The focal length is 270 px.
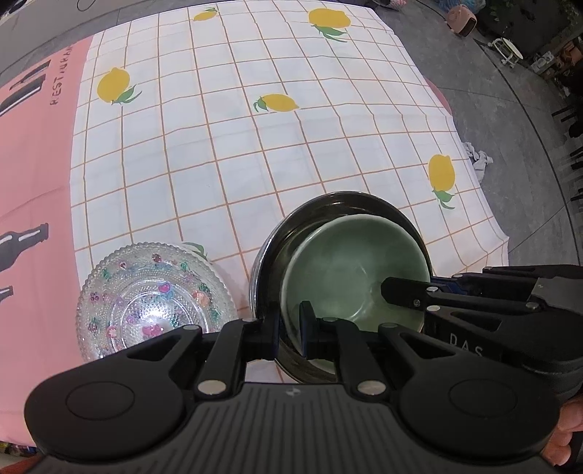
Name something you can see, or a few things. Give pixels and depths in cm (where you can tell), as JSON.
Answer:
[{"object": "steel bowl", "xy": [291, 233], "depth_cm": 15.7}, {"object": "tablecloth", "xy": [255, 146], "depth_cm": 27.3}, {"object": "patterned glass plate", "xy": [153, 299]}]

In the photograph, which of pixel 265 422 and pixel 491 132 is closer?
pixel 265 422

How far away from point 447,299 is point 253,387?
11.2 cm

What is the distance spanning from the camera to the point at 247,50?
301mm

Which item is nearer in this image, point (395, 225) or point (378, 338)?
point (378, 338)

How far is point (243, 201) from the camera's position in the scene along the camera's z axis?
25.9 cm

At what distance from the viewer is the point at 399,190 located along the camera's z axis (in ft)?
0.99

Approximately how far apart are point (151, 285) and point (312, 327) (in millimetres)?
163

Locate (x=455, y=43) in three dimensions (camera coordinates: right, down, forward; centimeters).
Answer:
(107.5, -132.7, 117.8)

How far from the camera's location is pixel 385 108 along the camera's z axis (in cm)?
32.5

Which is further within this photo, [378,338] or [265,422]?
[378,338]

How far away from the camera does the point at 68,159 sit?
224 mm

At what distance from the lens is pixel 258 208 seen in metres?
0.26

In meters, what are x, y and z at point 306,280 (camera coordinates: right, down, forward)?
(0.009, 0.022, 0.166)

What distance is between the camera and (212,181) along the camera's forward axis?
0.26 meters

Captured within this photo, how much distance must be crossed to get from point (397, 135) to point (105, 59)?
0.43m

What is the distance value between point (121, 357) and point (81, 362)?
8.80 inches

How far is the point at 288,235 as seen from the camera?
0.16 metres
